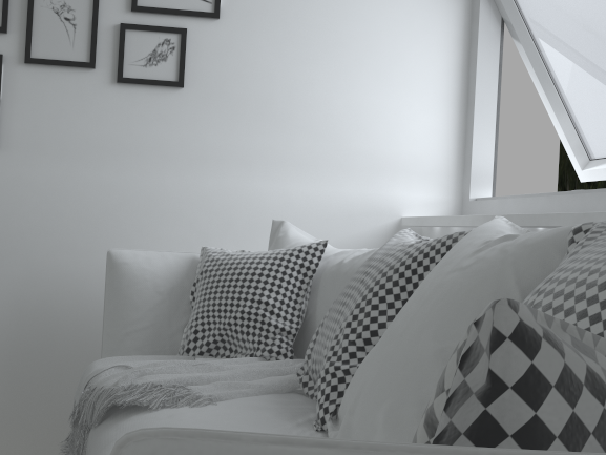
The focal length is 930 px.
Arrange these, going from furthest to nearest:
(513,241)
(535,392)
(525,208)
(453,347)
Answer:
(525,208) → (513,241) → (453,347) → (535,392)

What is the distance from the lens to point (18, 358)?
9.61 feet

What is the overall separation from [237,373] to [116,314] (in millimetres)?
669

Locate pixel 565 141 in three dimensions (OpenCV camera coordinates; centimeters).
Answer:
(88, -29, 322)

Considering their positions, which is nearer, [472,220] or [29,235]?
[472,220]

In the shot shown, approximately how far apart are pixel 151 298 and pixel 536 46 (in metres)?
1.52

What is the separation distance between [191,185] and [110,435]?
1.29 metres

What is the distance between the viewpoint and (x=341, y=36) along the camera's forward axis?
315 centimetres

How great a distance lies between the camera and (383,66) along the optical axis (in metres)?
3.18

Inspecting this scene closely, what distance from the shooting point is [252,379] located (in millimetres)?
2209

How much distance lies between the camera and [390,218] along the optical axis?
3185 mm

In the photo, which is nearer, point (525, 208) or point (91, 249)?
point (525, 208)

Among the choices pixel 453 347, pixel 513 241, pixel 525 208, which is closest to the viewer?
pixel 453 347

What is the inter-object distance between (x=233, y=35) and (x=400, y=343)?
5.71ft

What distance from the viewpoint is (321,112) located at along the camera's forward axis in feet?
10.3

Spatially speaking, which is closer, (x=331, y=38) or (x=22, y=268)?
(x=22, y=268)

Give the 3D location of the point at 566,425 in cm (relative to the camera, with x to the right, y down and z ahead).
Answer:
(11, 8, 41)

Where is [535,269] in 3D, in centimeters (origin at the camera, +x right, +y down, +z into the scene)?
(36, 6, 147)

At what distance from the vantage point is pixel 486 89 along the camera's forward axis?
3186 mm

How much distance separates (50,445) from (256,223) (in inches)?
38.7

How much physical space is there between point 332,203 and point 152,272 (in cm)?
71

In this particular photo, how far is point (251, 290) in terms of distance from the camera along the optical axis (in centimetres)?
253

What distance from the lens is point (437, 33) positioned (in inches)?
127
